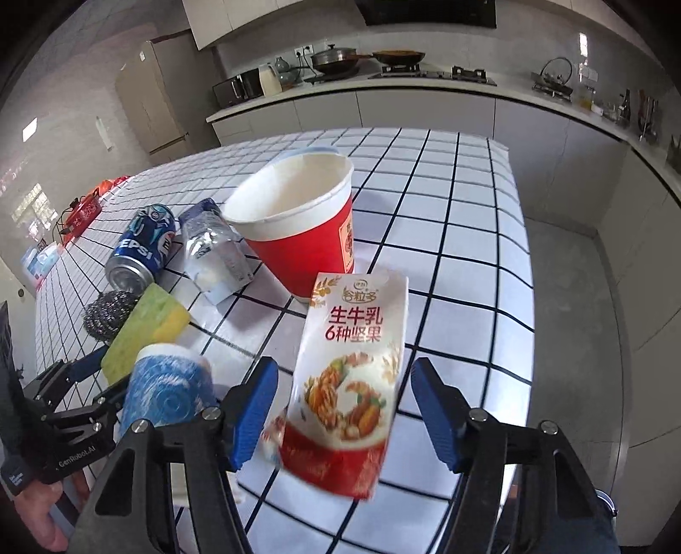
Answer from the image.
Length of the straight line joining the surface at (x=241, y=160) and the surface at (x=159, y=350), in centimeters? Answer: It comes to 40.2 cm.
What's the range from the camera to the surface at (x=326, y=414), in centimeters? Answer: Roughly 10.8 cm.
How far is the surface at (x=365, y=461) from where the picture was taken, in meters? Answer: Close to 0.087 m.
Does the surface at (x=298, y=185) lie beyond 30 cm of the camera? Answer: no
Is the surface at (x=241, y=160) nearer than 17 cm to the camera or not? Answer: no
